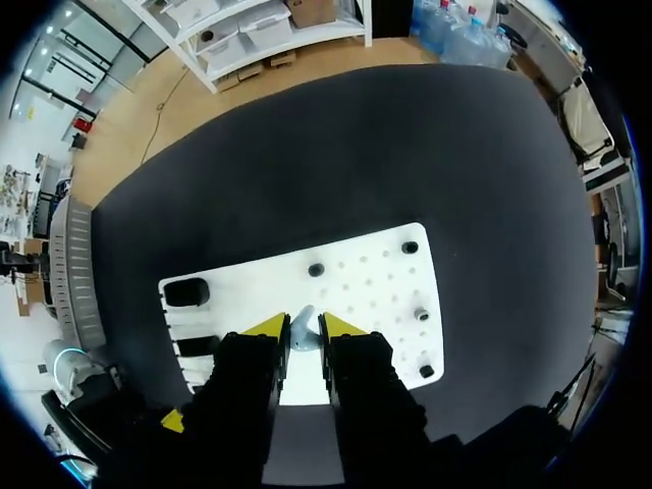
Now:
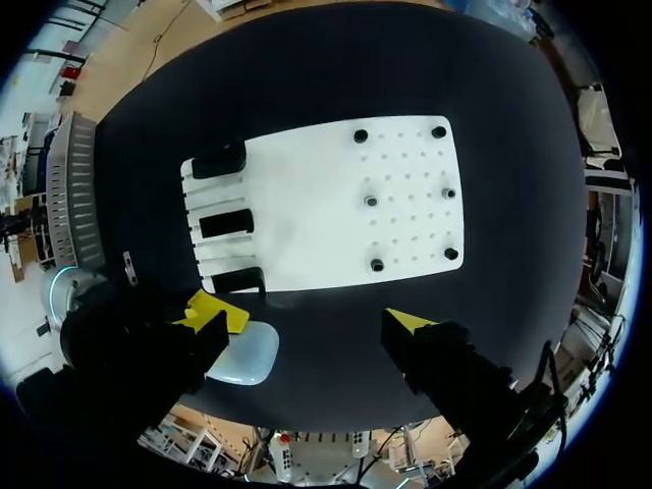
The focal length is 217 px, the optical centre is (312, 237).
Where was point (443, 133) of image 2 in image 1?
[415, 249]
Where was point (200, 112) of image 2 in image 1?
[171, 229]
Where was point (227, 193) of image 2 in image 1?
[199, 317]
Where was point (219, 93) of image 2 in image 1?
[185, 210]
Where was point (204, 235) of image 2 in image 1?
[181, 355]
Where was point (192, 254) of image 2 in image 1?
[176, 361]
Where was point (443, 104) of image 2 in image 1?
[417, 203]
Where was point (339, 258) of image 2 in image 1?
[306, 384]
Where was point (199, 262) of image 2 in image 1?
[184, 369]
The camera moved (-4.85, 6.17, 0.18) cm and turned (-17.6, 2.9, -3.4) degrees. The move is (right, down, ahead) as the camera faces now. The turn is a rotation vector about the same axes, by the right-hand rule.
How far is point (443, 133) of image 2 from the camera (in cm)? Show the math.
Match in image 1: (415, 249)
Lens distortion: too large to triangulate
Estimated depth: about 15.8 cm
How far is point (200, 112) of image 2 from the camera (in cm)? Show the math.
Match in image 1: (171, 229)
Lens distortion: too large to triangulate
Estimated depth: about 19.8 cm
